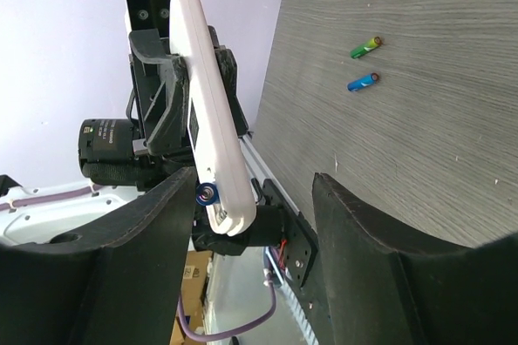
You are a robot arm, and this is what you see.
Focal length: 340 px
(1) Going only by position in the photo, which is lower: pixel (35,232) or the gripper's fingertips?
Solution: In the photo, pixel (35,232) appears lower than the gripper's fingertips.
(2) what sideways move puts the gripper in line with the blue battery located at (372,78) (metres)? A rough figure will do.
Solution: About 0.12 metres right, I think.
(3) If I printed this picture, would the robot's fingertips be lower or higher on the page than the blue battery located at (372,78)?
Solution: The robot's fingertips are lower in the picture.
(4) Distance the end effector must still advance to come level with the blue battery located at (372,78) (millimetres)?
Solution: Something like 190 millimetres.
